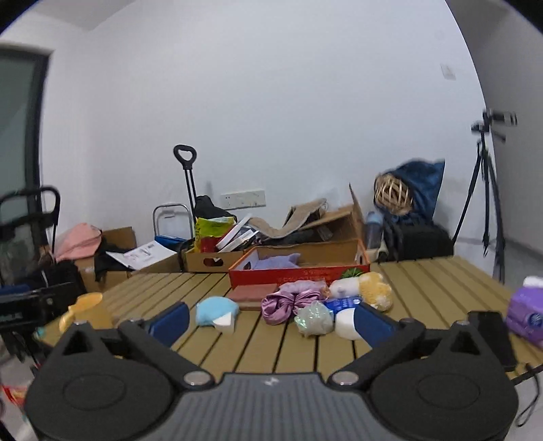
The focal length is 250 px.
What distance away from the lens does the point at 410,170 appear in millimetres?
1010

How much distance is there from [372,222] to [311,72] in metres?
0.91

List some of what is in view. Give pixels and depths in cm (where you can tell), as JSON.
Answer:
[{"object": "glittery green puff", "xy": [314, 319], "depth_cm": 40.5}, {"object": "red cardboard box", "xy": [299, 271], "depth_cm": 55.8}, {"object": "purple cloth", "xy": [277, 262]}, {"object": "pink sponge block", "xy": [253, 293], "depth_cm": 54.5}, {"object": "purple tissue pack", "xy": [526, 312]}, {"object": "black phone", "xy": [492, 336]}]

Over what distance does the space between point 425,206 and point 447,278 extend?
1.840 feet

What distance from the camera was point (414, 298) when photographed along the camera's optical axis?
476mm

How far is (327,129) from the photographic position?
1.20m

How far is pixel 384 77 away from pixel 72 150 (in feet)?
7.81

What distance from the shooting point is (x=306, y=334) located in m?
0.40

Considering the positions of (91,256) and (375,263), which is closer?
(375,263)

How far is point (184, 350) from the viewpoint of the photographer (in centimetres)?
40.3

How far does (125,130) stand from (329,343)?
184.4cm

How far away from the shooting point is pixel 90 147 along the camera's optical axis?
1.55m

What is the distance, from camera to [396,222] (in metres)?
1.03

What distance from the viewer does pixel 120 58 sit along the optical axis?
1.32 meters

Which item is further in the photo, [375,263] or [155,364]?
[375,263]

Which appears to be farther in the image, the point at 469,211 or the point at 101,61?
the point at 101,61

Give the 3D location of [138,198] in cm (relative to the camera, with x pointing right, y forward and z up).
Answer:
(-91.8, 153.9, 31.9)

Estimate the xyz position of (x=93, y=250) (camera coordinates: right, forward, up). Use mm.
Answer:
(-1207, 1396, -32)
